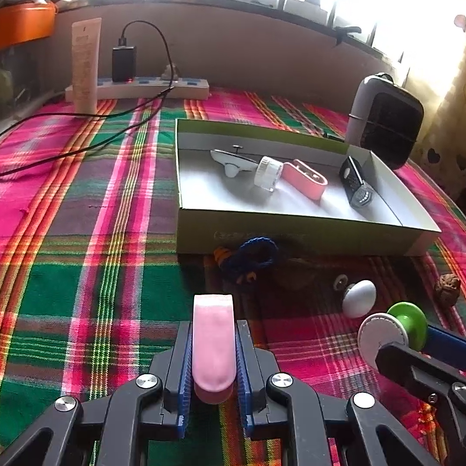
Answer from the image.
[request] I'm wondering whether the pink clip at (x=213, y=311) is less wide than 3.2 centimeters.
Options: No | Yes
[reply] Yes
